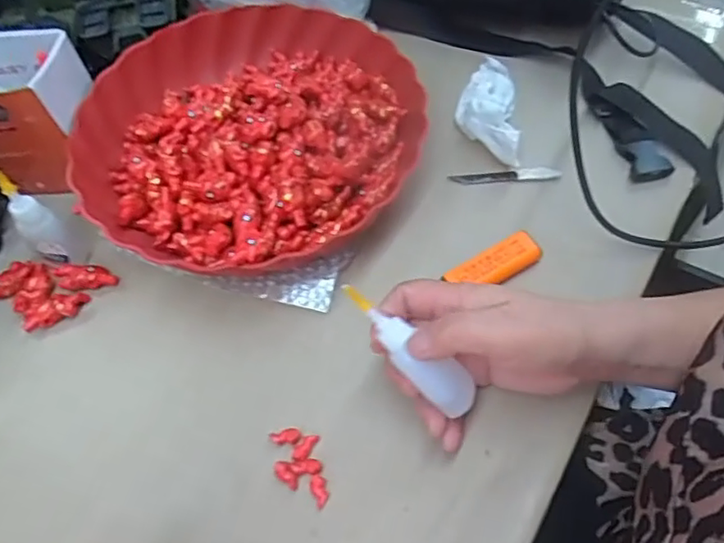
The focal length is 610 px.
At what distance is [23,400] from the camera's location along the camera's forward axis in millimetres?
401

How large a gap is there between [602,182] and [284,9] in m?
0.29

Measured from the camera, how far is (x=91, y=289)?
44.5 centimetres

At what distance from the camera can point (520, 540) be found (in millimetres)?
323

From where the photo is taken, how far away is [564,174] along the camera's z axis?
1.446 ft

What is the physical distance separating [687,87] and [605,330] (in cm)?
28.7

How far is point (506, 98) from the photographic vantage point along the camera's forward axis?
1.558 feet

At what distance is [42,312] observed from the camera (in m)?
0.43

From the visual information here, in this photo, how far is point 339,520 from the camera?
1.102 feet

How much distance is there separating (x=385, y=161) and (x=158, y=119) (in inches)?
6.86

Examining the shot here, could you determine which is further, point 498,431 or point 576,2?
point 576,2

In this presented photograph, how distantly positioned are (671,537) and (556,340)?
101 mm

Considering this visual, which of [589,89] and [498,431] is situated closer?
[498,431]

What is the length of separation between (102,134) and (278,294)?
0.19m

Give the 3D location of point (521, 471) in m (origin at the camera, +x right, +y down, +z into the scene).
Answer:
(0.092, 0.114, 0.338)

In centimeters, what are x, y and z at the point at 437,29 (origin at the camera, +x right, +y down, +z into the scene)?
(7.1, -21.9, 55.1)

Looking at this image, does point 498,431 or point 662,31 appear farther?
point 662,31

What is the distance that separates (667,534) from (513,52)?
41.3cm

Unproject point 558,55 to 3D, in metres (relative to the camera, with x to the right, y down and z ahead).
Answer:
(0.171, -0.185, 0.512)

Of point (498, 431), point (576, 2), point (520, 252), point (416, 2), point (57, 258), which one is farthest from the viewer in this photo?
point (416, 2)

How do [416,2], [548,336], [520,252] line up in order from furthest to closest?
[416,2]
[520,252]
[548,336]

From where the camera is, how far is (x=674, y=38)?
1.604 ft

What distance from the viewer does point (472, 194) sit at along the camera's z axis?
1.490 feet
